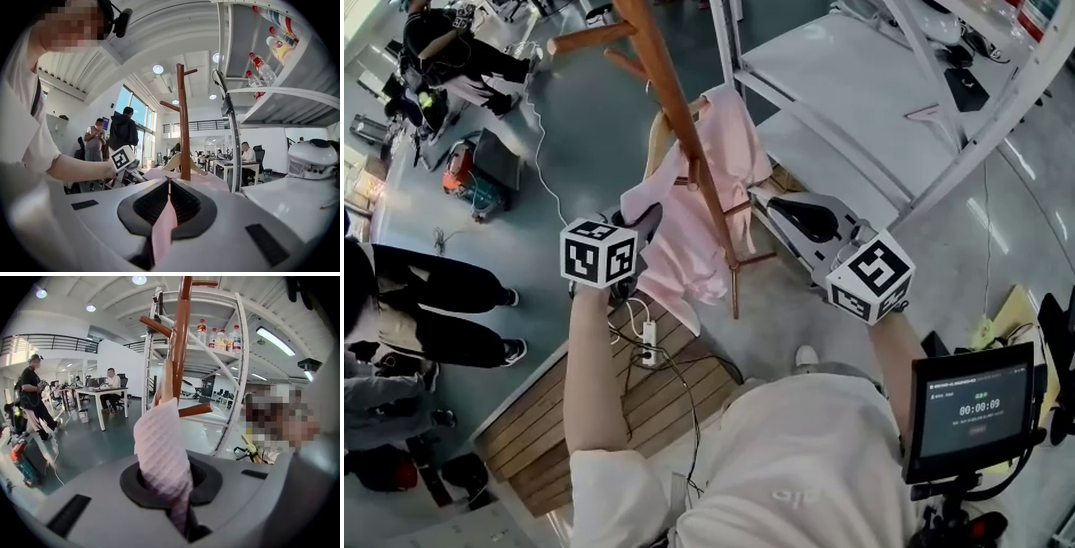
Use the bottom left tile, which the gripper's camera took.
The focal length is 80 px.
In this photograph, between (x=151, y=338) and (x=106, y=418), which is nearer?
(x=151, y=338)

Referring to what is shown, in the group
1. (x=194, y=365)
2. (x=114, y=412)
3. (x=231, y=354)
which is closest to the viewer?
(x=231, y=354)

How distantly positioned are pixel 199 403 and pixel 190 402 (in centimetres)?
9.8

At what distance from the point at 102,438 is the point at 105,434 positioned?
122 mm

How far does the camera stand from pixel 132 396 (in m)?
3.66

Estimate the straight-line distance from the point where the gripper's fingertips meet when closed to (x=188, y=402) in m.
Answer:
0.77

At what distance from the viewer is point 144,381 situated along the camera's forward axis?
0.48 metres

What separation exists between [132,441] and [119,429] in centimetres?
44.8

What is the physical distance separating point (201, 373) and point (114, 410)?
7.417 feet

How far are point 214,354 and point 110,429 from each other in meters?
1.86

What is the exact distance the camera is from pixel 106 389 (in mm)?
1196

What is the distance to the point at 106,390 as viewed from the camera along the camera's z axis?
1.19 m

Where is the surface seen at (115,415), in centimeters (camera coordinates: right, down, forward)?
(-146.9, 10.8, 193.6)

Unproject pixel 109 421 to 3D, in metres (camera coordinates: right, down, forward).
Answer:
(-1.419, 0.243, 1.614)

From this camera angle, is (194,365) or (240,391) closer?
(240,391)

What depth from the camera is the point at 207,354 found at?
16.62 inches

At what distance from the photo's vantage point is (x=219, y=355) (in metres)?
0.41

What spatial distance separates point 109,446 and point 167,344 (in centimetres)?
143.6

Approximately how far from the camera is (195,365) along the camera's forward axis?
2.754 feet

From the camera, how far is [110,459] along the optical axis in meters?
0.81

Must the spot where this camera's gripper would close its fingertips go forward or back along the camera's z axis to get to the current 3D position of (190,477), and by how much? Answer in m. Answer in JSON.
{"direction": "back", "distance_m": 0.044}

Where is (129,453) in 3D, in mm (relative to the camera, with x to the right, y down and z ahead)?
(-561, 596, 986)

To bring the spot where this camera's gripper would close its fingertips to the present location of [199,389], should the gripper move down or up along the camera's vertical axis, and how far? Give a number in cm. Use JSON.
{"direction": "up", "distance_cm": 44.8}

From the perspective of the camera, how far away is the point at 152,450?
0.07 metres

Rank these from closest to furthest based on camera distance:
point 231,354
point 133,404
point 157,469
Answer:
point 157,469
point 231,354
point 133,404

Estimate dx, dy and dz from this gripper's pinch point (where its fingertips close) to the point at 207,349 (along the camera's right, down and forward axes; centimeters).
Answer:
(19.6, -38.6, 23.8)

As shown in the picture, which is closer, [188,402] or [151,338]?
[151,338]
